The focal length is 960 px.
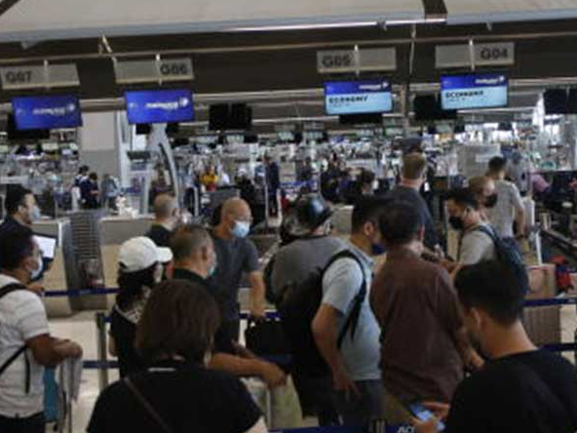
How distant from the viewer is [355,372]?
4807mm

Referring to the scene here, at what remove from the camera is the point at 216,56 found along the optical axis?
39.9 feet

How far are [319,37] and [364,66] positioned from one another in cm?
79

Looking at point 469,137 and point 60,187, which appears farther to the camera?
point 469,137

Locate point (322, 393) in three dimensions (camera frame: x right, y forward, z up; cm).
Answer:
(19, 520, -96)

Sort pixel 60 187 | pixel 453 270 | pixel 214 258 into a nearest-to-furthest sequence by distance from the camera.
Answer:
pixel 214 258
pixel 453 270
pixel 60 187

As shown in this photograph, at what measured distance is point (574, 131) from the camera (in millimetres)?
29290

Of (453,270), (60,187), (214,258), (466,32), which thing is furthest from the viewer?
(60,187)

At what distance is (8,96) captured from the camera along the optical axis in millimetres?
12015

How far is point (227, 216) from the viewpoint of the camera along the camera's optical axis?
21.4 ft

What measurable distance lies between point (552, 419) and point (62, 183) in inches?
1215

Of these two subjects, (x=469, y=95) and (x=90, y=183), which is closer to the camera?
(x=469, y=95)

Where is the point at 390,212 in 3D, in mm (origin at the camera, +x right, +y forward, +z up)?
(495, 4601, 22)

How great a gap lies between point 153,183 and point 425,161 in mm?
14339

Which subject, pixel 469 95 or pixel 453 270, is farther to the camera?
pixel 469 95

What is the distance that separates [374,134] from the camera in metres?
33.8

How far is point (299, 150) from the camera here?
45905 millimetres

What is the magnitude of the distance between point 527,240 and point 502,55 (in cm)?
569

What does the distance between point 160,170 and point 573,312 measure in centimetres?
1237

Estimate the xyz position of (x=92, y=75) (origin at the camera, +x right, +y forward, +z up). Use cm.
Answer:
(-254, 1266, 184)

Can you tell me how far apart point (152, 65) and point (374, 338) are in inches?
282

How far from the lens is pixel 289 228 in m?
6.62

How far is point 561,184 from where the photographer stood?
67.7 feet
